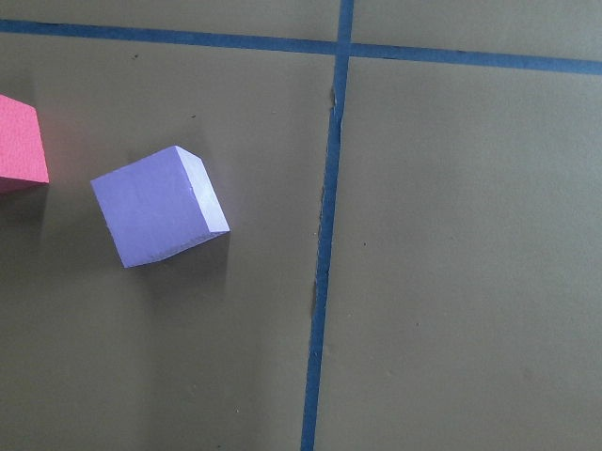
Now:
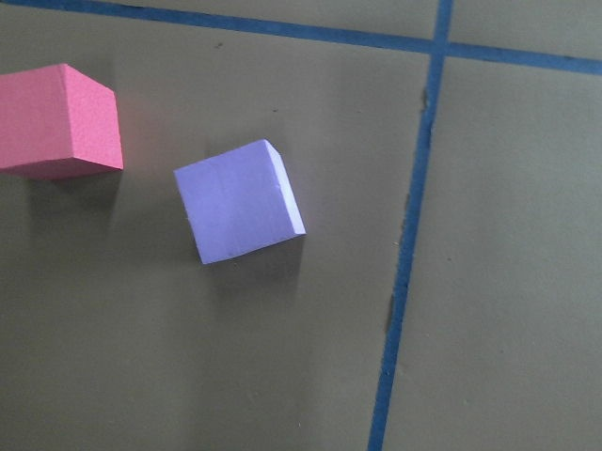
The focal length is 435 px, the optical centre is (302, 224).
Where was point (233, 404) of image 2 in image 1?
[174, 398]
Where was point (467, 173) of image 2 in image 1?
[376, 164]
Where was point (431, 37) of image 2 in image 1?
[335, 39]
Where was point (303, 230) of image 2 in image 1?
[226, 228]
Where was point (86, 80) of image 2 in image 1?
[2, 98]
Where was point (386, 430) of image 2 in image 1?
[318, 409]
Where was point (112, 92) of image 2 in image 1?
[32, 108]
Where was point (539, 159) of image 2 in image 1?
[439, 147]
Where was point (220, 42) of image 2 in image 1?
[136, 54]
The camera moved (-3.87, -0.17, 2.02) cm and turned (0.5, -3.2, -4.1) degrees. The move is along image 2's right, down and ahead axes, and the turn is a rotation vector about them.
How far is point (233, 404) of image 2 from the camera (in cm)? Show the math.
Same point in image 1: (174, 398)
Lens distortion: small
With the camera's turn undone = (174, 398) rotated by (-0.5, 3.2, 4.1) degrees = (188, 391)
Shift in x = 188 − 233 = -45 px
Pixels from centre = 188 − 302 = -114 px
Depth = (focal length × move right − pixels from centre × move ahead) / shift = (435 × (-3.87) − (-114) × 2.02) / (-45) = (-1683.45 − (-230.28)) / (-45) = -1453.17 / (-45) = 32.3 cm
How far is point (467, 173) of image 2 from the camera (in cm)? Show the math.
Same point in image 1: (376, 164)
Lens distortion: small
With the camera's turn undone = (376, 164) rotated by (-0.5, 3.2, 4.1) degrees = (405, 174)
Shift in x = 405 − 467 = -62 px
Pixels from centre = 405 − 302 = 103 px
Depth = (focal length × move right − pixels from centre × move ahead) / shift = (435 × (-3.87) − 103 × 2.02) / (-62) = (-1683.45 − 208.06) / (-62) = -1891.51 / (-62) = 30.5 cm
